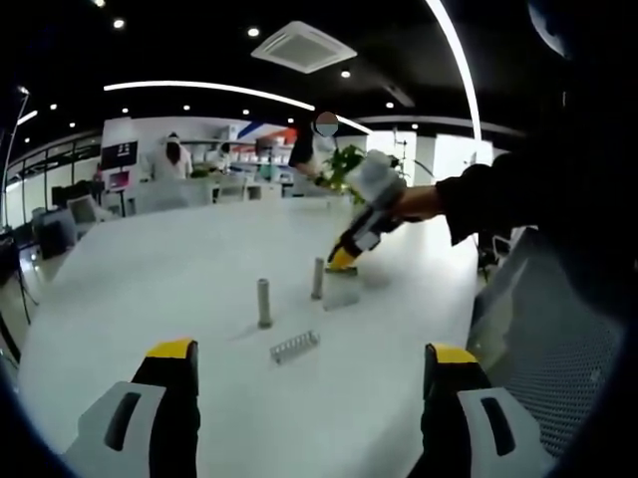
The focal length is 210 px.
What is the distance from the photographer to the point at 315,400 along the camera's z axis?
140 millimetres

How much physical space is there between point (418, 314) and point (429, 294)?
0.07 m

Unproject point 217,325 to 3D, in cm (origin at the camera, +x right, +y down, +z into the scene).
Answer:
(-11.4, 9.1, 21.4)

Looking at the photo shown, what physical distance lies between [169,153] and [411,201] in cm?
219.6

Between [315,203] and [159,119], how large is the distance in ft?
14.16

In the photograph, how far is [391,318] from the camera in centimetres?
25.5

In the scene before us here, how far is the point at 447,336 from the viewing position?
21.5 cm

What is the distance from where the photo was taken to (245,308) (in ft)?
0.84

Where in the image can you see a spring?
[296,346]

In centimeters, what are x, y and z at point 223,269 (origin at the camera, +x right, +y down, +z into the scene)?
(-16.5, 4.1, 35.1)

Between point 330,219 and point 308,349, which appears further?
point 330,219

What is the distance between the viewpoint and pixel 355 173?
30.1 centimetres

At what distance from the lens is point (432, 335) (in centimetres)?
21.9

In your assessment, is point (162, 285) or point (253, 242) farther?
point (253, 242)

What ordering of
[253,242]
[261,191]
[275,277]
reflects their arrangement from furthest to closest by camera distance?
[261,191] > [253,242] > [275,277]

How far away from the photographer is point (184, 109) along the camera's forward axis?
10.305 feet

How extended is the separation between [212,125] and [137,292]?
4.85 m

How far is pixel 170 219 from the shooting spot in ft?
2.29
